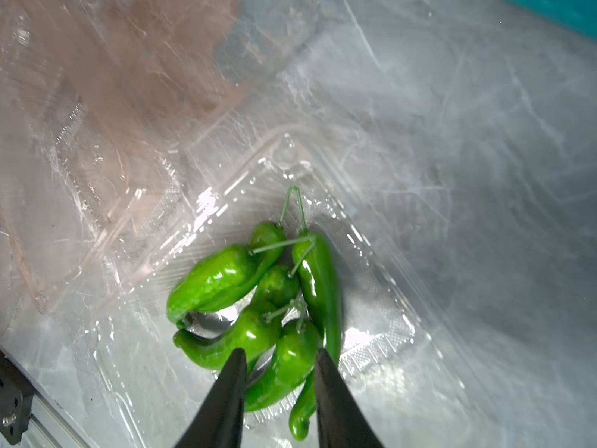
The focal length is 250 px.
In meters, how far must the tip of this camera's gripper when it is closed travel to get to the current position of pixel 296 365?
0.038

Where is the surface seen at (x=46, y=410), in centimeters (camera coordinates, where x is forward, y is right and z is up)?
(25.3, -27.3, -18.8)

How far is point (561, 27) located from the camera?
0.119 metres

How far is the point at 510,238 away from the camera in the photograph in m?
0.128

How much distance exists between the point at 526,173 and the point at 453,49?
0.217 ft

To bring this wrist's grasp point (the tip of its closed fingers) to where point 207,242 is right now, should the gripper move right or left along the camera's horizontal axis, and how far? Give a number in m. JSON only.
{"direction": "left", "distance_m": 0.061}

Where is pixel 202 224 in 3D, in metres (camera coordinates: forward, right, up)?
(0.181, -0.072, 0.000)

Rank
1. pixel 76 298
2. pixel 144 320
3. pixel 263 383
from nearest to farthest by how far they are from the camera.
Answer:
1. pixel 263 383
2. pixel 144 320
3. pixel 76 298

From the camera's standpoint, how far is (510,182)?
12.7cm

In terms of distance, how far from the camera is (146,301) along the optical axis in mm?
202

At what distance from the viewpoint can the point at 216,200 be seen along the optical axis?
176 millimetres

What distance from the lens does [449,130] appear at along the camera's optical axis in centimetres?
13.3

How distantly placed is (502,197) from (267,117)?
0.438 ft

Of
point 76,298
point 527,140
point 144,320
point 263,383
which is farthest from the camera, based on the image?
point 76,298

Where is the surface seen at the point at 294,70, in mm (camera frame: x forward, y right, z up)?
(155, -3, 89)

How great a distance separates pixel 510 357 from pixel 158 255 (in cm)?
22.8

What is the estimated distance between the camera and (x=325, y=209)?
15.3 cm

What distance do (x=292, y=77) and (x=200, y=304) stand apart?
144 millimetres

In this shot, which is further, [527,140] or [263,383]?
[263,383]

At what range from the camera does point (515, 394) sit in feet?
0.429

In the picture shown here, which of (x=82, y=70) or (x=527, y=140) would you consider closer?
(x=527, y=140)

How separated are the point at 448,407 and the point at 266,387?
0.097m

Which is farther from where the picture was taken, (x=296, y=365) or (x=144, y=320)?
(x=144, y=320)

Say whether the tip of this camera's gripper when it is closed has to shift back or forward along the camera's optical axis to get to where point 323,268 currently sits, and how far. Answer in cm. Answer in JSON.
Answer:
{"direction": "forward", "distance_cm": 4.4}

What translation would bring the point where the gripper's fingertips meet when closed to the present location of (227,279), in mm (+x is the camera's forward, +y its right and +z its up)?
(39, -32, 21)

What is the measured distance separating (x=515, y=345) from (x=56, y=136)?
38.4 centimetres

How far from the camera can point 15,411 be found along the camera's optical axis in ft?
0.838
